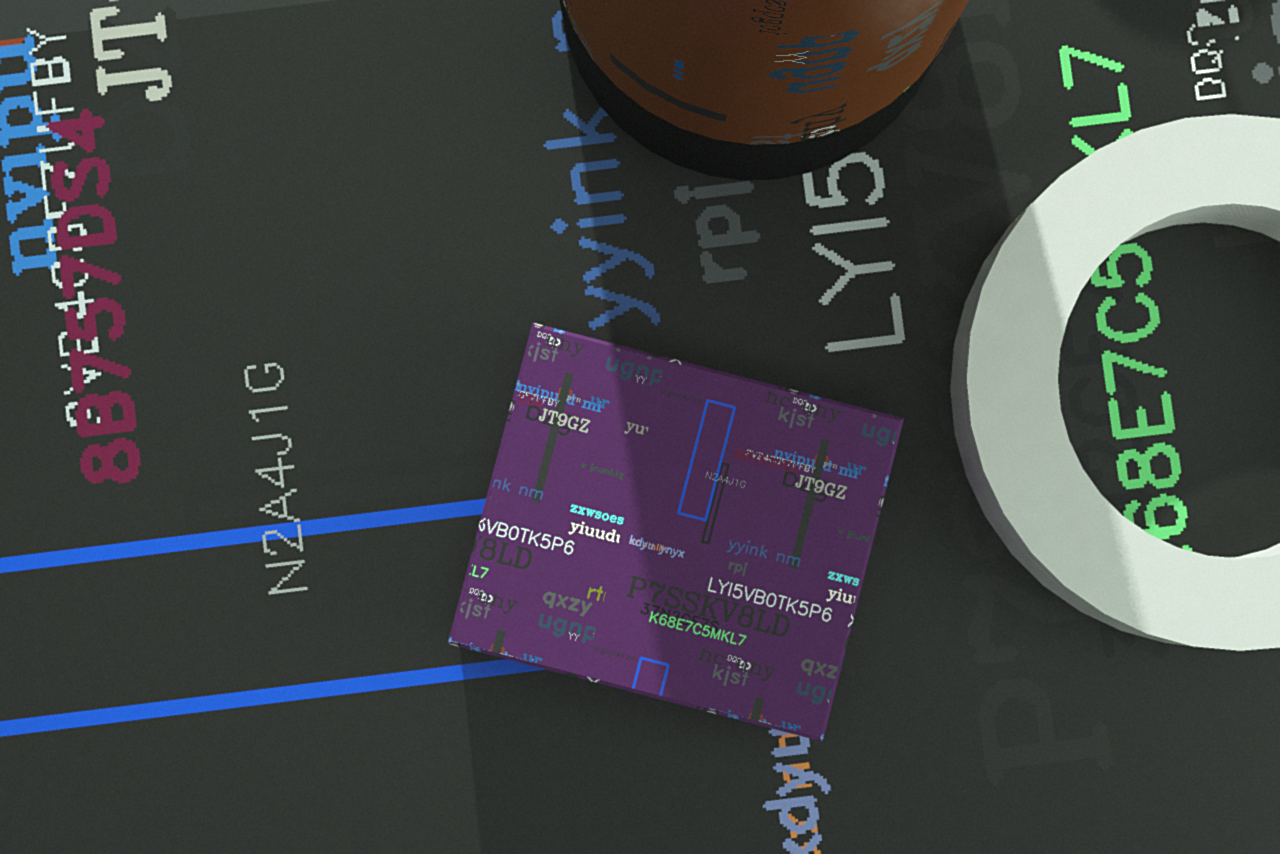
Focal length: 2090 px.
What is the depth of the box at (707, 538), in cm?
44.1
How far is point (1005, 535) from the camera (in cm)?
46.0
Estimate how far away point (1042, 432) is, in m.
0.445
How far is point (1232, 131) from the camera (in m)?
0.450
